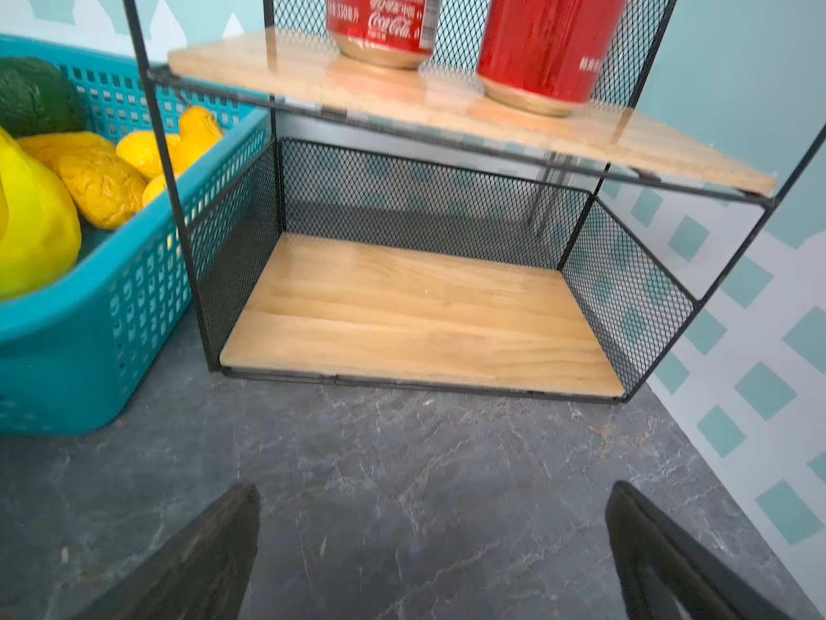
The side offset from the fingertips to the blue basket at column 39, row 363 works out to 15 centimeters to the left.
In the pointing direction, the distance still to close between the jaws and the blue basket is 6 centimeters.
